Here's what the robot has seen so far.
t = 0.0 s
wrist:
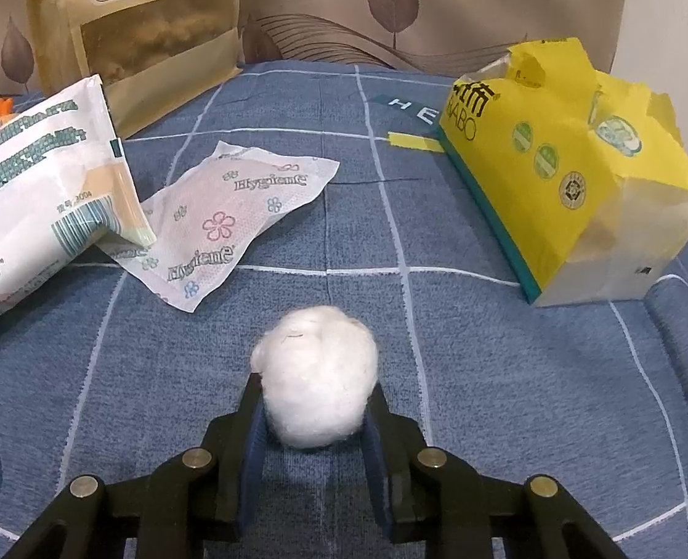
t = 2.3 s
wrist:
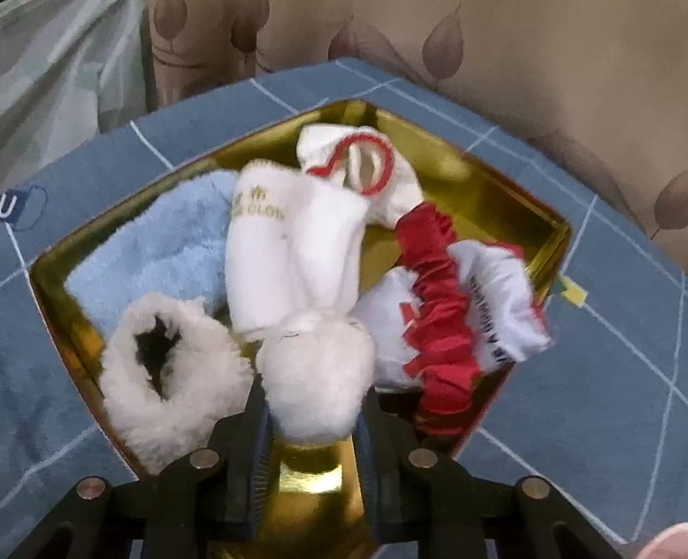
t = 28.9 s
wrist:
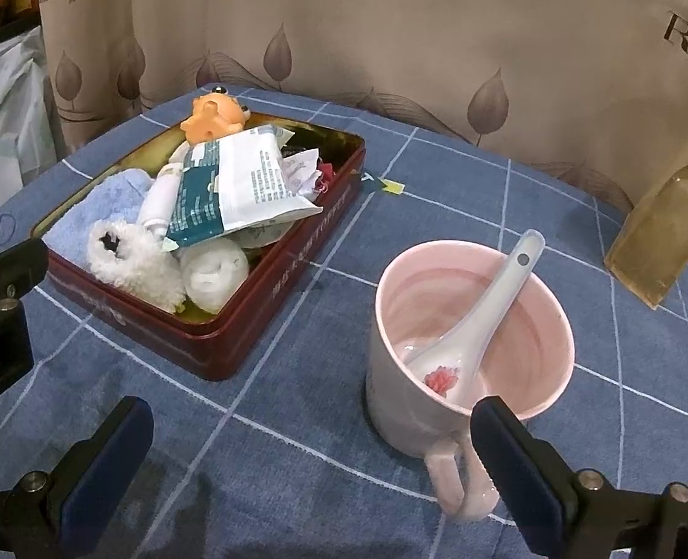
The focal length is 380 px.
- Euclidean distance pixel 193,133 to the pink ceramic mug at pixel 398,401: 26 cm
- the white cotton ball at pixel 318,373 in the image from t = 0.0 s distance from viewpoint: 10 cm
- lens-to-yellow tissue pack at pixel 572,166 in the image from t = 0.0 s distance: 13 cm
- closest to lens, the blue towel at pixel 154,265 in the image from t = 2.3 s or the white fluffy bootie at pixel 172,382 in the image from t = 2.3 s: the white fluffy bootie
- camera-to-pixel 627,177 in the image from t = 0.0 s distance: 11 cm
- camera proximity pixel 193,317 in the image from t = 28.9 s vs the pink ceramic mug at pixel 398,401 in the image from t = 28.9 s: the pink ceramic mug at pixel 398,401 in the image from t = 28.9 s
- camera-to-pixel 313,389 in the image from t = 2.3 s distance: 10 cm
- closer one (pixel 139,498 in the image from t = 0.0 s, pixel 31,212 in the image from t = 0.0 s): pixel 139,498 in the image from t = 0.0 s
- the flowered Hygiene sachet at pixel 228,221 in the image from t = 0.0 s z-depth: 15 cm
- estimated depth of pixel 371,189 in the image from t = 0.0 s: 20 cm
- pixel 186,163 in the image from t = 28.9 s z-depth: 23 cm
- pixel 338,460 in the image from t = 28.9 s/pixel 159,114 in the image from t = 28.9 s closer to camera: pixel 338,460 in the image from t = 28.9 s
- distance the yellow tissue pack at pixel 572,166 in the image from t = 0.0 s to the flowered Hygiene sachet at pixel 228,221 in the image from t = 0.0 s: 15 cm
